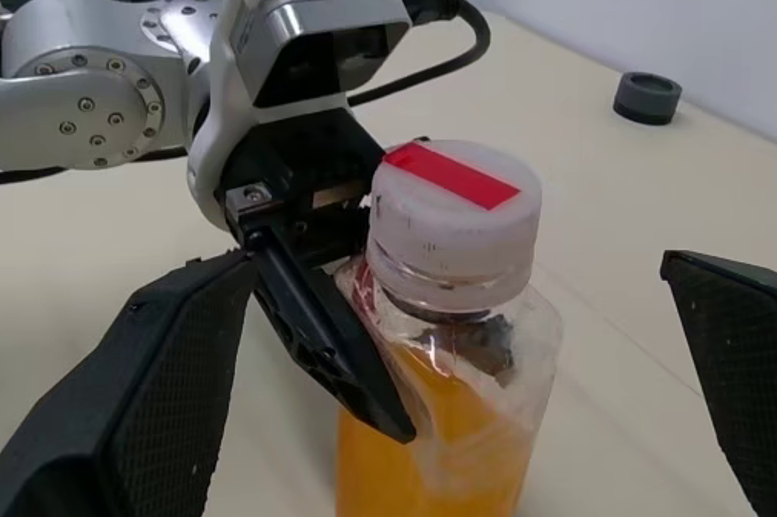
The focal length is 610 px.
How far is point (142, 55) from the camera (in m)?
0.237
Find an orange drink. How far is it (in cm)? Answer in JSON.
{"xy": [430, 491], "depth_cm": 16.7}
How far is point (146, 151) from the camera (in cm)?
26.3
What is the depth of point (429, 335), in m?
0.147
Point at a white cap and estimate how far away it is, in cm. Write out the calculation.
Location: (453, 209)
Edge pixels: (372, 217), (536, 237)
Size in the image = √((536 − 372)² + (237 − 217)²) = 165 px
Physical size ≈ 3.9 cm
Depth = focal length × physical size / size in the image = 610 × 3.9 / 165 = 14.4 cm
